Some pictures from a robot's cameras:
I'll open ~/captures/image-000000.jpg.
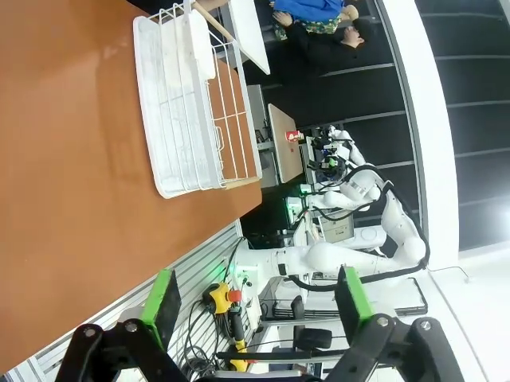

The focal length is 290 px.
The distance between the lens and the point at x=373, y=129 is 438cm.
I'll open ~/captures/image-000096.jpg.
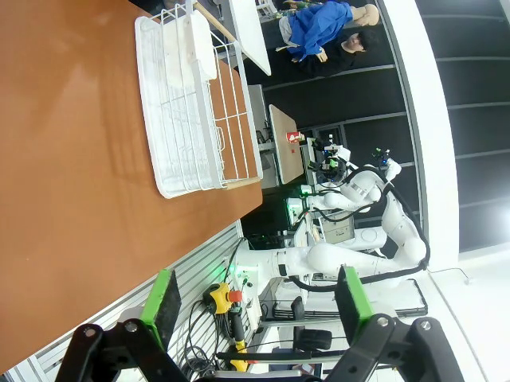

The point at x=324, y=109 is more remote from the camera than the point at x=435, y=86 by 94cm.
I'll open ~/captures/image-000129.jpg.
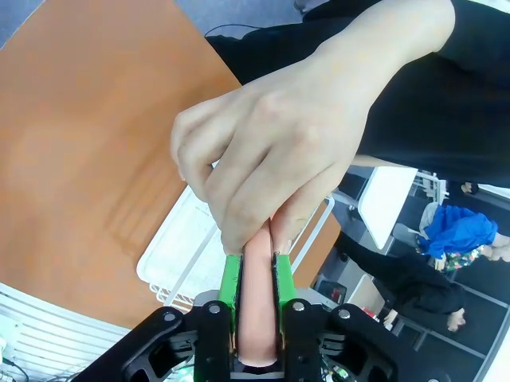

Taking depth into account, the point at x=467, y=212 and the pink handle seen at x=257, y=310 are 200cm apart.
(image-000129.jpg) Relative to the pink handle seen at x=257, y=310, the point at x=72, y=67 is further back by 24cm.
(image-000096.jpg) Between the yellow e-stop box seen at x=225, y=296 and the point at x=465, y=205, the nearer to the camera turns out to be the yellow e-stop box seen at x=225, y=296.
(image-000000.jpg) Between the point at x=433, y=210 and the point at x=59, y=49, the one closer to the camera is the point at x=59, y=49.
